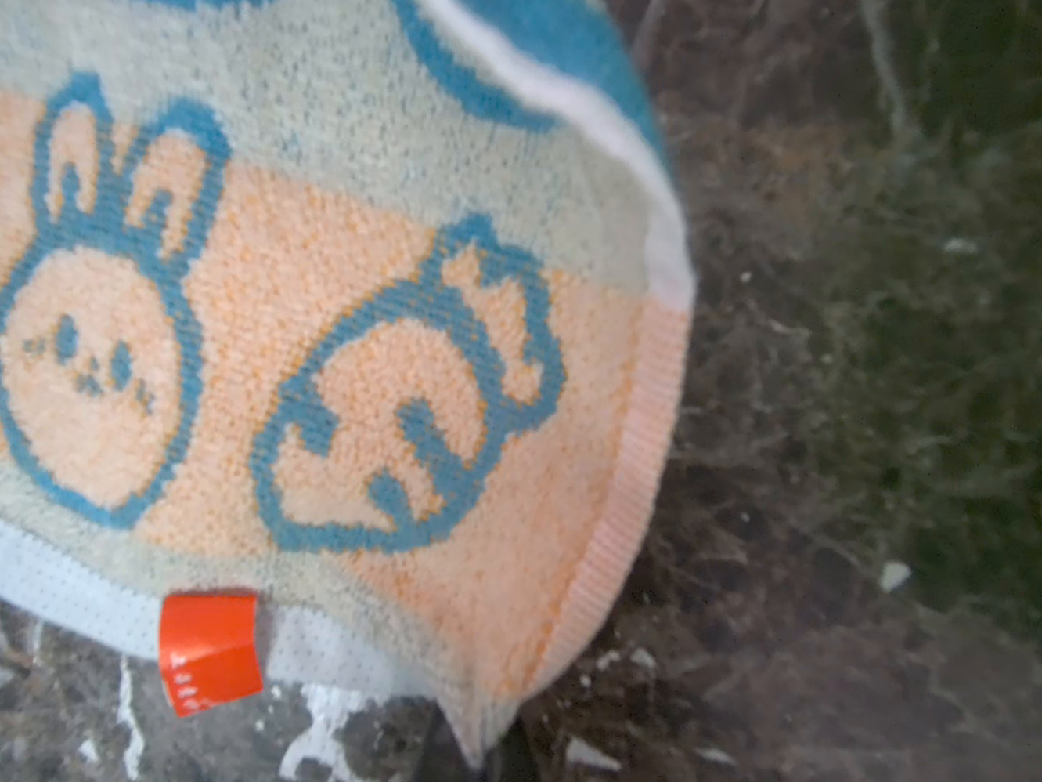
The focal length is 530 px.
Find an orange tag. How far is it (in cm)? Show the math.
Pixel: (210, 663)
Endpoints: (160, 657), (254, 650)
Size in pixels = sqrt((254 - 160)^2 + (657 - 650)^2) = 94 px
Real size: about 1.5 cm
Depth = focal length * real size / size in pixels = 530 * 1.5 / 94 = 8.5 cm
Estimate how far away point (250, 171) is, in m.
0.085
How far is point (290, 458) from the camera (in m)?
0.090
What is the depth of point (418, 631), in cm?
9.2
